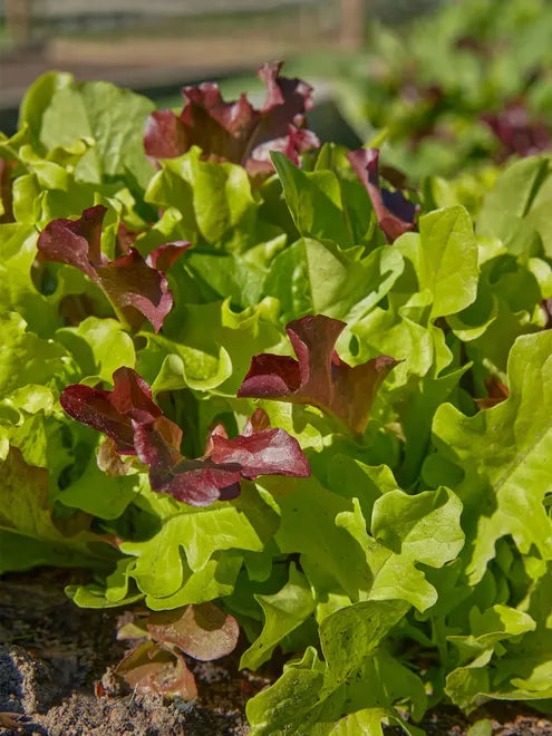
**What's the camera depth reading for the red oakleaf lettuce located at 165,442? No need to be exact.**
50 centimetres

